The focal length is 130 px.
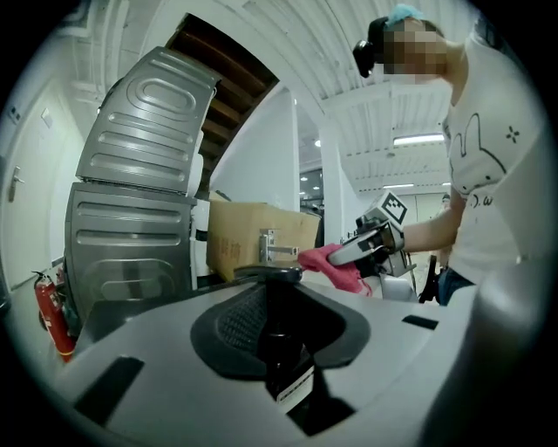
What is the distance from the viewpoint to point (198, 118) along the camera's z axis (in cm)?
51.1

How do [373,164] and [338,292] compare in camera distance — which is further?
[373,164]

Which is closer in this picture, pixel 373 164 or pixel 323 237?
pixel 323 237

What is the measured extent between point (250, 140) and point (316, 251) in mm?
1796

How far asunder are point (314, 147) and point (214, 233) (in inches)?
129.73

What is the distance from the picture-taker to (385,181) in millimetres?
3938

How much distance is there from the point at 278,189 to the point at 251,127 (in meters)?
1.111

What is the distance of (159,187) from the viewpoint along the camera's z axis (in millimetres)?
407

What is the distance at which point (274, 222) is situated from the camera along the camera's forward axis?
54.2cm

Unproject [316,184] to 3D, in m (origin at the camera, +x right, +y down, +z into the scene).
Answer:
(1.385, -1.189, 4.345)

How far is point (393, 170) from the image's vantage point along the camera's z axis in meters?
3.161

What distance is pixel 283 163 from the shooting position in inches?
47.67

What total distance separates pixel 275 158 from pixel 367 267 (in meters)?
1.293

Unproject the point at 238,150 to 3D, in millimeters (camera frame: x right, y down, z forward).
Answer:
(-551, -990, 1736)

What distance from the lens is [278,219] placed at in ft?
1.840

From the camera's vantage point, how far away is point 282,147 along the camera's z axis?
123.8 cm

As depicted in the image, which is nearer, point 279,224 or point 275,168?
point 279,224

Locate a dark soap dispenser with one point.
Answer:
[281,342]
